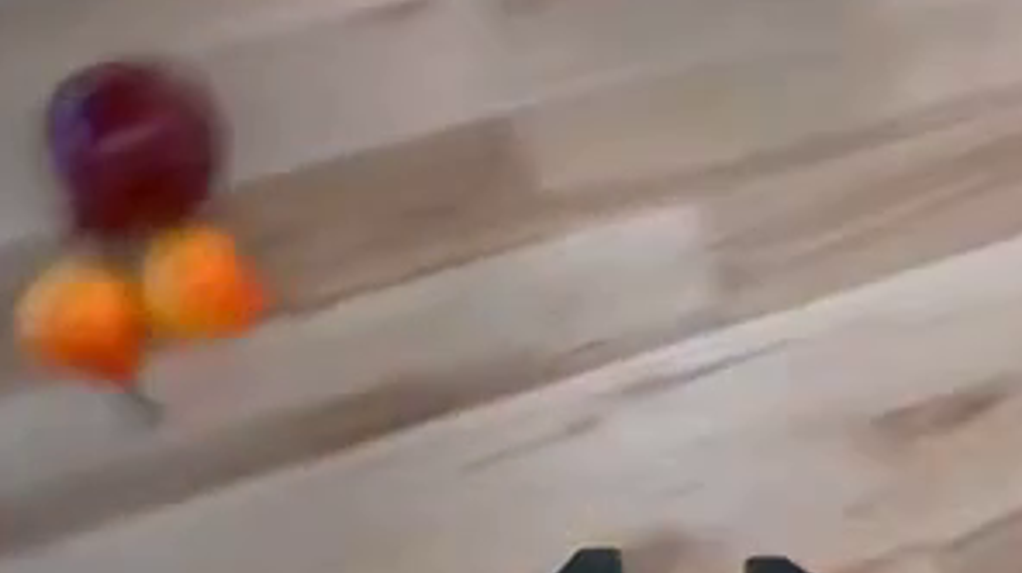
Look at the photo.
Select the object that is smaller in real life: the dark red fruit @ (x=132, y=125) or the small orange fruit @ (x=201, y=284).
The small orange fruit
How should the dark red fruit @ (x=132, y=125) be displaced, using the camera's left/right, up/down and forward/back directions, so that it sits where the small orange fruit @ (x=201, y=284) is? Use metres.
0.013 m to the right, 0.041 m down and 0.019 m forward
